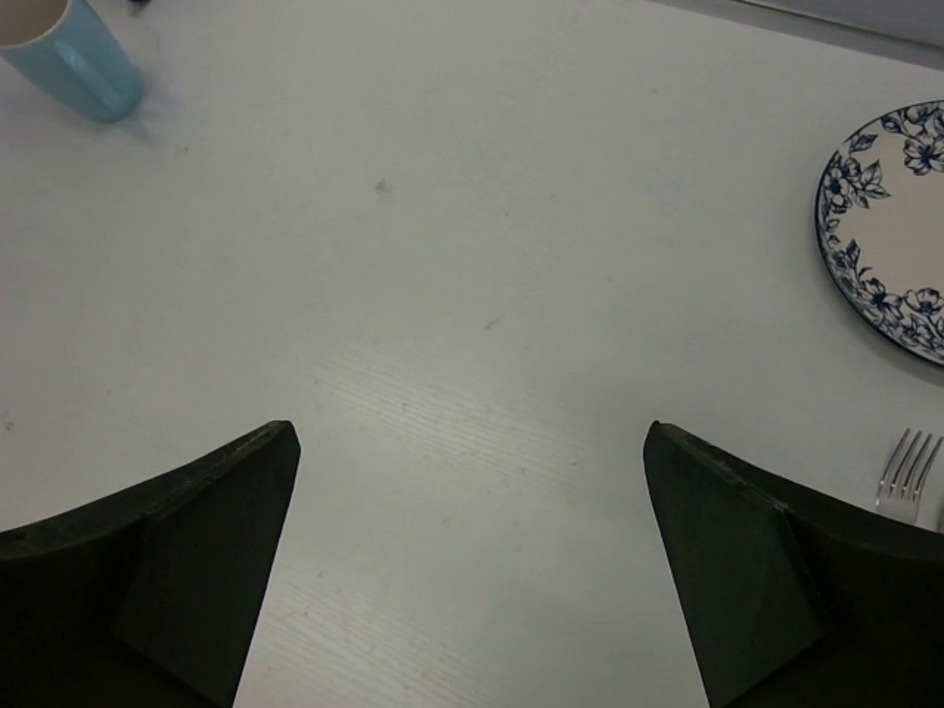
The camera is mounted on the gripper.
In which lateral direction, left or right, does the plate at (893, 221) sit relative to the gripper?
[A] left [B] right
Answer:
B
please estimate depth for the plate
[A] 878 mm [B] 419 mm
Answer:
B
